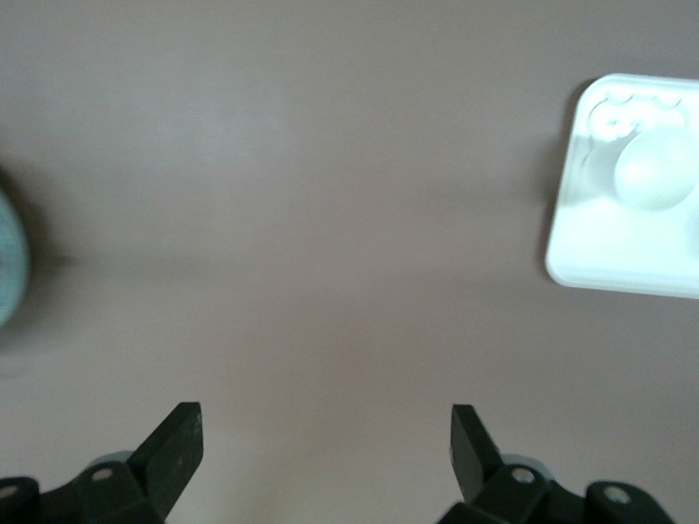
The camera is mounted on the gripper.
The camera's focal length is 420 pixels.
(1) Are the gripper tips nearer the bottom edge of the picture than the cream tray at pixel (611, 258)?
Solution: yes
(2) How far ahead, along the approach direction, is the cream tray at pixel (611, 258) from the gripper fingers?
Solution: 0.309 m
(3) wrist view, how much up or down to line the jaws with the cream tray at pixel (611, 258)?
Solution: 0.045 m up
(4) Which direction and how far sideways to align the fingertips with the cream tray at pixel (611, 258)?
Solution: 0.297 m right
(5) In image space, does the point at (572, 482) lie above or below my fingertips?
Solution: below
